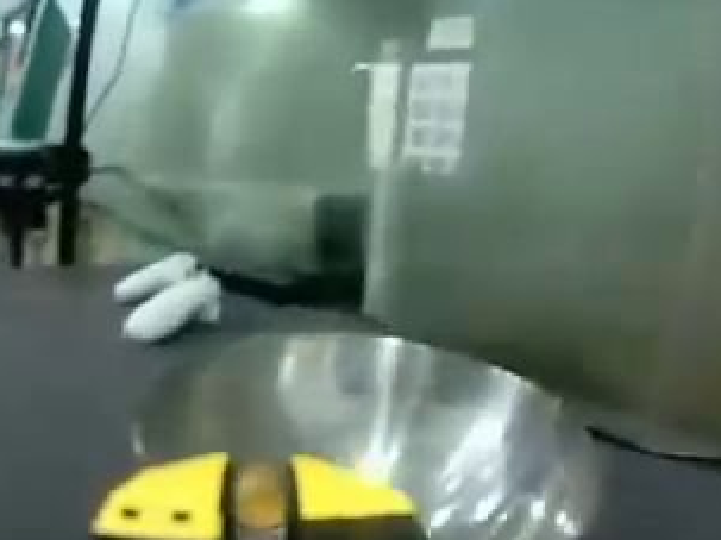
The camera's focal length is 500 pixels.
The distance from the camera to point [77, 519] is 21 centimetres.
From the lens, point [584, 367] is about 49 centimetres away.
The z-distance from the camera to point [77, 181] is 77 centimetres.
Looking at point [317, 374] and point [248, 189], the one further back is point [248, 189].
